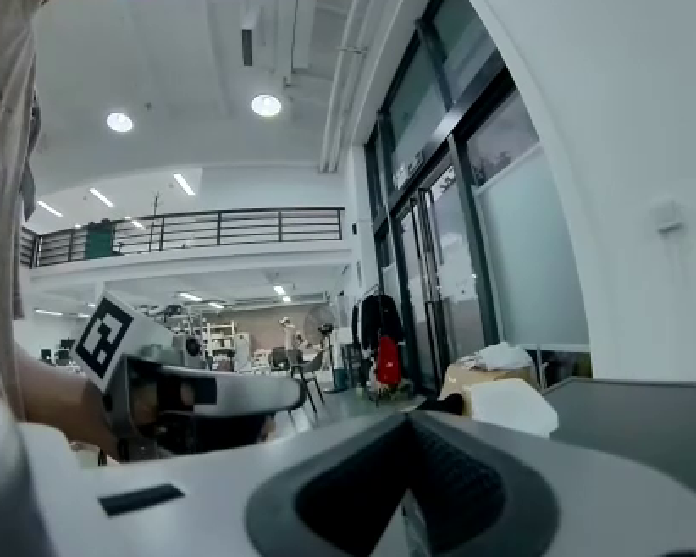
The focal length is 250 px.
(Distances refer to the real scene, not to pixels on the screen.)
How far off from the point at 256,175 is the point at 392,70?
3710 millimetres

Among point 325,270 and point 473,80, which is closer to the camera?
point 473,80

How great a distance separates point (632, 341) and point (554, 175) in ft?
2.346

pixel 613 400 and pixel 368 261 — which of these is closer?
pixel 613 400

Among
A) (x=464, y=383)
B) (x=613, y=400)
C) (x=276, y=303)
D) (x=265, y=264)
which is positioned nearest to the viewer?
(x=613, y=400)

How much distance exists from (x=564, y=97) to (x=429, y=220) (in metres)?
1.916

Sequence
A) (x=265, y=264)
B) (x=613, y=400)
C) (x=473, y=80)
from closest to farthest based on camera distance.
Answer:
(x=613, y=400), (x=473, y=80), (x=265, y=264)

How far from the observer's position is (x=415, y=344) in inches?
123.47

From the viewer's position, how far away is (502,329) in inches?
62.76

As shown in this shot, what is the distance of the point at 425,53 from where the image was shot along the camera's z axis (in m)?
2.404

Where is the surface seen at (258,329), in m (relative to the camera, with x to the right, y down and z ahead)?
(-2.214, 1.218, 6.229)

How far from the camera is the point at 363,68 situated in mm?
3422

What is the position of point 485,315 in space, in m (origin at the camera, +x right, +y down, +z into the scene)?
(0.996, 0.277, 1.671)

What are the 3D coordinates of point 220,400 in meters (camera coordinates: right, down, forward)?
(-0.087, 0.079, 0.159)

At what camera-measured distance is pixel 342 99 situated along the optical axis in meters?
4.033

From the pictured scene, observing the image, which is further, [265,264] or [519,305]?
[265,264]

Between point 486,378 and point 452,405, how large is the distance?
272mm

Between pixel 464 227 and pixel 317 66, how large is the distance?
13.199 ft

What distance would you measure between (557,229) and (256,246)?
16.393 ft

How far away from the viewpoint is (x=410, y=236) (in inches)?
123.04

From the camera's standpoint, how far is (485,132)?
5.414 ft

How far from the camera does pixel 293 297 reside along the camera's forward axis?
21.029 ft

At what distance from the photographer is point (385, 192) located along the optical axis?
12.610 ft
